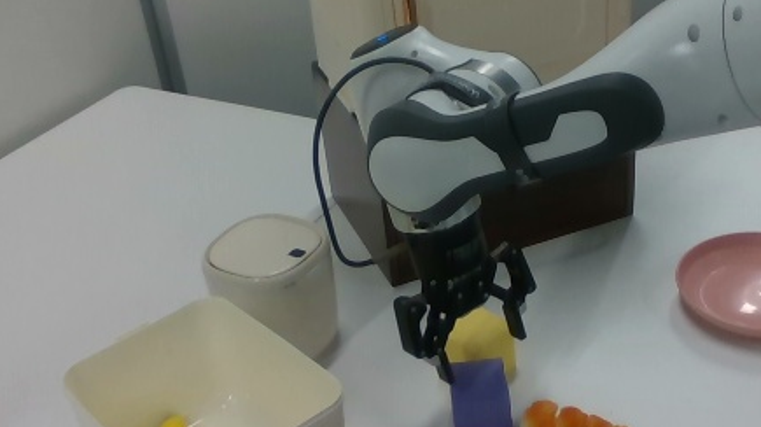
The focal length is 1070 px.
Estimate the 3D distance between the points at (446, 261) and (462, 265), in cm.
1.6
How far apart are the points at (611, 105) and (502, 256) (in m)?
0.357
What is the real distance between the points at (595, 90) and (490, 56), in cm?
18.7
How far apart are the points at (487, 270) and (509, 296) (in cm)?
4.2
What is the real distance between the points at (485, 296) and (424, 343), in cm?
8.0
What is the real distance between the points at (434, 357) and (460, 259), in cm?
10.9
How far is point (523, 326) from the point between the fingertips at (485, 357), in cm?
5.1
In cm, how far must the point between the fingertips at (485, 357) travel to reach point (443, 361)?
5.7
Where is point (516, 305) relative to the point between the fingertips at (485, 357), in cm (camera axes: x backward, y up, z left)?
0.8, 5.4, -3.1
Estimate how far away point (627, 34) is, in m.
0.750
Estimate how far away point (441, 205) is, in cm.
83.3
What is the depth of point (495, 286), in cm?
104.8
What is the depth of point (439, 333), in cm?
103.1
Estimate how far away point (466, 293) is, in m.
1.027
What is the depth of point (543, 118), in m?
0.754
